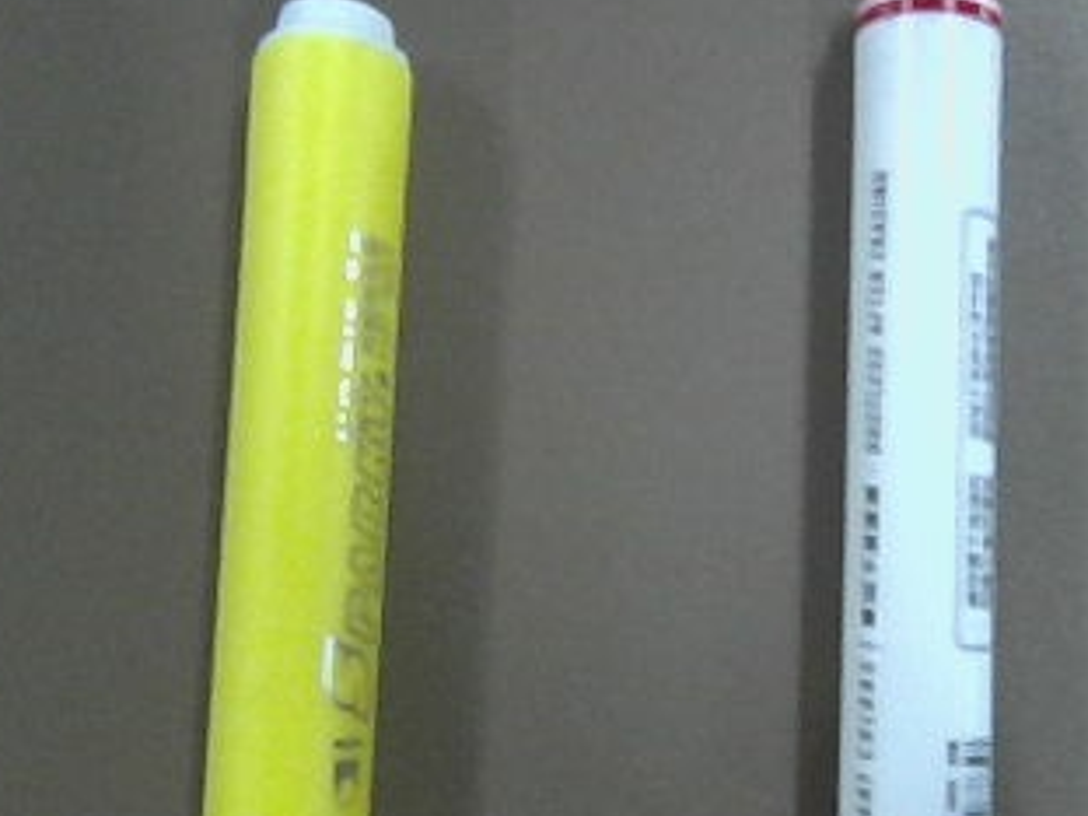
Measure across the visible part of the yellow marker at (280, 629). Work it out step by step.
True size ≈ 1.5 cm
Endpoints: (218, 625), (378, 636)
Size in pixels = √((378 − 218)² + (636 − 625)²) = 160 px
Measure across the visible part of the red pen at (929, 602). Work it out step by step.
True size ≈ 1.4 cm
Endpoints: (844, 601), (991, 604)
Size in pixels = √((991 − 844)² + (604 − 601)²) = 147 px
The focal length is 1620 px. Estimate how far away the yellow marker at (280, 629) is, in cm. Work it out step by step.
Depth = focal length × true size ÷ size in pixels = 1620 × 1.5 ÷ 160 = 15.2 cm
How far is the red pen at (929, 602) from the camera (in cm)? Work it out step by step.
Depth = focal length × true size ÷ size in pixels = 1620 × 1.4 ÷ 147 = 15.4 cm
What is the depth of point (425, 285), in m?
0.175
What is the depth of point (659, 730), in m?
0.170
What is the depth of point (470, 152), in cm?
17.7
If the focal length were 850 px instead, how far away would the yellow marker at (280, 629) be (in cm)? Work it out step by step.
Depth = focal length × true size ÷ size in pixels = 850 × 1.5 ÷ 160 = 8.0 cm
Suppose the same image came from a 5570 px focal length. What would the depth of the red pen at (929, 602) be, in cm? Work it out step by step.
Depth = focal length × true size ÷ size in pixels = 5570 × 1.4 ÷ 147 = 53.0 cm
